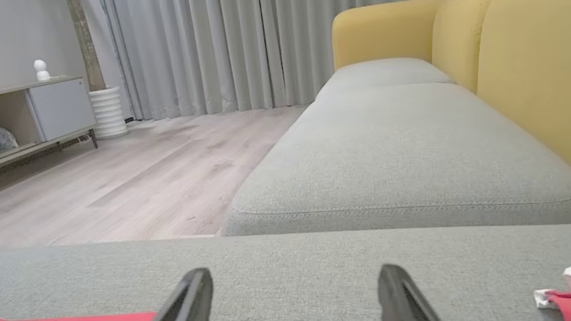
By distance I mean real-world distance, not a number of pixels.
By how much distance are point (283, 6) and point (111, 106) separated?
5.130 ft

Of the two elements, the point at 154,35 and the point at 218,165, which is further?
the point at 154,35

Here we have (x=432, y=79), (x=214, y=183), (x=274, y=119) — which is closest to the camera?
(x=432, y=79)

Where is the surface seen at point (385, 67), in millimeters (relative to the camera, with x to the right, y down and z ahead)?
(500, -455, 2201)

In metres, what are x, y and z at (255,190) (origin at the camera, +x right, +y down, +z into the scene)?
(-0.049, 0.049, 0.679)

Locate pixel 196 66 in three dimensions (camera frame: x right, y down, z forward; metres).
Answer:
(-0.775, -0.800, 3.865)

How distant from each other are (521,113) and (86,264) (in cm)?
95.6

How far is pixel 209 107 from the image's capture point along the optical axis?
12.911ft

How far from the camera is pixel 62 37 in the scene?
332.1 cm

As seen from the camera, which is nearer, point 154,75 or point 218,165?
point 218,165

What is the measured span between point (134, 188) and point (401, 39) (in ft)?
5.85

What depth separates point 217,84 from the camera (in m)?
3.87

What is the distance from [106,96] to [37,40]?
551 mm

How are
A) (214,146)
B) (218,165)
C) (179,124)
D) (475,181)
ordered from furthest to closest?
(179,124) → (214,146) → (218,165) → (475,181)

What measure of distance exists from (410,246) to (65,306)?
305mm

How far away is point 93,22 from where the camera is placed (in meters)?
3.63

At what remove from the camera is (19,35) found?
294.6cm

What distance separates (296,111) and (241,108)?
2.057ft

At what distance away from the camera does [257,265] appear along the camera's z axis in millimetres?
361

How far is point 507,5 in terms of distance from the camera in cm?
118.2

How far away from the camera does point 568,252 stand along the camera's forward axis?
1.096ft

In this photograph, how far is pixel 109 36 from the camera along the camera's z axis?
3903 mm

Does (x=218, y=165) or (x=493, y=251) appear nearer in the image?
(x=493, y=251)
